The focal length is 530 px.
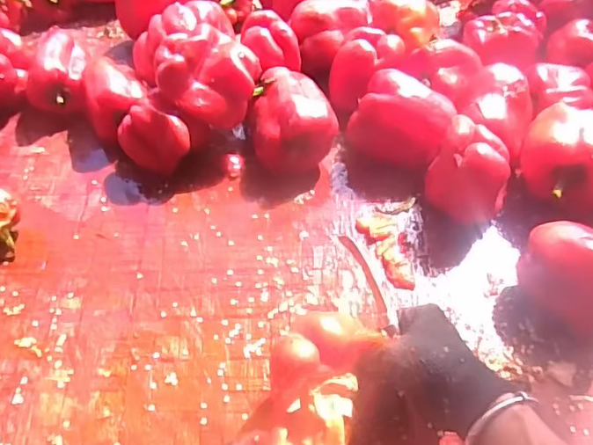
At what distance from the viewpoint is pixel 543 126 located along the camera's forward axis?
1.782 feet

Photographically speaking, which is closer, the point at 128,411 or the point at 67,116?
the point at 128,411

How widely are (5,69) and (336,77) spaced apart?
1.322 ft

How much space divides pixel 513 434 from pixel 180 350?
28.8 cm

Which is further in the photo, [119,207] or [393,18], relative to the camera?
[393,18]

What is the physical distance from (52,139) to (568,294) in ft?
1.97

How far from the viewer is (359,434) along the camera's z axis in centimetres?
42.3

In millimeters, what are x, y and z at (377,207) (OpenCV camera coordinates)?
(89, -17, 579)

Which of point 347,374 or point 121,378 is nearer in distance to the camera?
point 347,374

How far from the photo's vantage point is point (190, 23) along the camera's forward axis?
2.041ft

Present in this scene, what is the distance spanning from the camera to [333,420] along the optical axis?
40.7 centimetres

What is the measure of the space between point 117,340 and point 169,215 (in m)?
0.15

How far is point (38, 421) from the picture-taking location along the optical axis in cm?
44.8

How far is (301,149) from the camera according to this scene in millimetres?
582

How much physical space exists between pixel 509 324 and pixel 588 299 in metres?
0.07

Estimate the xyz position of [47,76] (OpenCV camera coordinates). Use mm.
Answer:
(-296, -175, 630)

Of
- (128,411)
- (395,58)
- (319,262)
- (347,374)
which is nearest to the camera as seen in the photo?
(347,374)

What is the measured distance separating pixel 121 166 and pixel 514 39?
0.50 metres

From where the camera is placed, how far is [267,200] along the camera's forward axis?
58.4cm

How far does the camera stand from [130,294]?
20.33 inches

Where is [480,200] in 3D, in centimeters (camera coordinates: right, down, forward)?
(18.4, -2.2, 52.8)

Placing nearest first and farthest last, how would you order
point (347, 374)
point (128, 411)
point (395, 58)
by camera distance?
point (347, 374)
point (128, 411)
point (395, 58)

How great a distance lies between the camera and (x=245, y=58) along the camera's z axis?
22.85 inches
